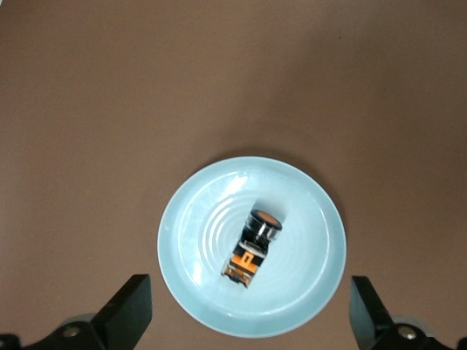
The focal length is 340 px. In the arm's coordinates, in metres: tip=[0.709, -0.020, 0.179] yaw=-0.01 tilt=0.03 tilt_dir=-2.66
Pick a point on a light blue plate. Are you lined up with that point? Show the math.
Light blue plate: pixel (296, 281)
Where the gripper would land: (266, 213)
Offset right in the picture ≈ 0.029 m
Offset up in the picture ≈ -0.076 m
Picture right, in the arm's axes = (cos(yaw), sin(yaw)) = (cos(-0.01), sin(-0.01)) = (1.000, -0.010)
Picture up, in the arm's axes = (-sin(yaw), cos(yaw)) = (0.010, 1.000)
Move = offset right * picture right + offset up * picture up = 0.029 * (1.000, -0.010) + (-0.076) * (0.010, 1.000) = (0.028, -0.076) m
Goal = tip + move = (0.709, -0.020) + (0.028, -0.076) = (0.737, -0.096) m
Distance to move = sqrt(0.028^2 + (-0.076)^2) = 0.081 m
Lined up (within 0.02 m)? 0.081 >= 0.02, so no
